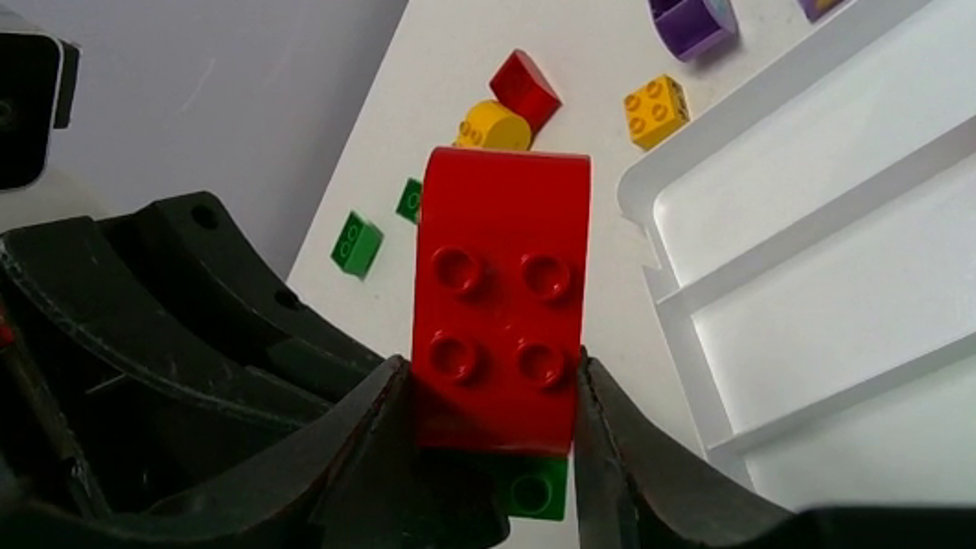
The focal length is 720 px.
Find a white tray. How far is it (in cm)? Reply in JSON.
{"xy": [864, 284], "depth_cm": 33.8}
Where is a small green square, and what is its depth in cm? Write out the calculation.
Location: (356, 247)
Edge pixels: (345, 270), (368, 224)
Size in pixels = sqrt((368 - 345)^2 + (270 - 224)^2) = 51 px
True size ≈ 4.6 cm
Depth = focal length * true size / size in pixels = 720 * 4.6 / 51 = 64.9 cm
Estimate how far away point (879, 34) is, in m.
0.353
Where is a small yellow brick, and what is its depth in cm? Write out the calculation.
Location: (656, 109)
Edge pixels: (629, 128), (684, 95)
Size in pixels = sqrt((684 - 629)^2 + (128 - 95)^2) = 64 px
True size ≈ 3.7 cm
Depth = focal length * true size / size in pixels = 720 * 3.7 / 64 = 41.6 cm
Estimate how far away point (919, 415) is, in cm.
31.1
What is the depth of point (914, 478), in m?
0.307
